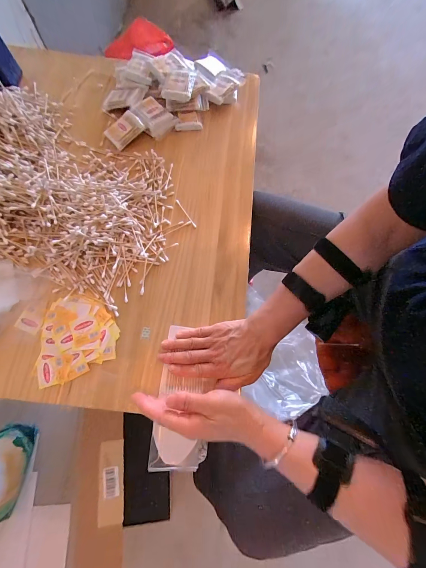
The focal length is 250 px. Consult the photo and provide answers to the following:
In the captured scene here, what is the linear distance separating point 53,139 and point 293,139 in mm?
1202

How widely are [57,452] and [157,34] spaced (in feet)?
5.560

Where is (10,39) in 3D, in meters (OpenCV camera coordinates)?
(-0.811, -0.979, 1.000)

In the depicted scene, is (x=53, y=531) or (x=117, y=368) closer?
(x=117, y=368)

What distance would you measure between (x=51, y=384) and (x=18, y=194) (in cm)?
33.4

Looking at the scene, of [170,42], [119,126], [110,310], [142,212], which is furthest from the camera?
[170,42]

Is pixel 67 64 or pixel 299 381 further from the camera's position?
pixel 299 381

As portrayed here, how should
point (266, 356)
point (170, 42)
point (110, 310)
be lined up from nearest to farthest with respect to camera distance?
1. point (266, 356)
2. point (110, 310)
3. point (170, 42)

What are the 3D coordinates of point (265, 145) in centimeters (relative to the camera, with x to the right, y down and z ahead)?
(26.4, -69.5, 125.3)

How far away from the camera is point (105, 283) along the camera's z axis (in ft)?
1.436

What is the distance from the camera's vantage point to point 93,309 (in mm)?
417

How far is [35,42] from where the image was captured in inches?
40.01

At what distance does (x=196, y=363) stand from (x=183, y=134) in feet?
1.705

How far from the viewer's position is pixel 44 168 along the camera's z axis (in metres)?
0.488

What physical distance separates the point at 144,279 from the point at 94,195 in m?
0.180

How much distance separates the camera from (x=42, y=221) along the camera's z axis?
442 mm

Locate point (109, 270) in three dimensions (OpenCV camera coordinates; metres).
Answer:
(-0.185, -0.024, 0.446)

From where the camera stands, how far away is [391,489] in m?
0.246

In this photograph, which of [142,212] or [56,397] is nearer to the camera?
[56,397]

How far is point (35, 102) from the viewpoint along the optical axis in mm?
565

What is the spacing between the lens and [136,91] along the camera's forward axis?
0.574 meters

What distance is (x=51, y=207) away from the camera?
17.67 inches

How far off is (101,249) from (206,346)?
258 mm
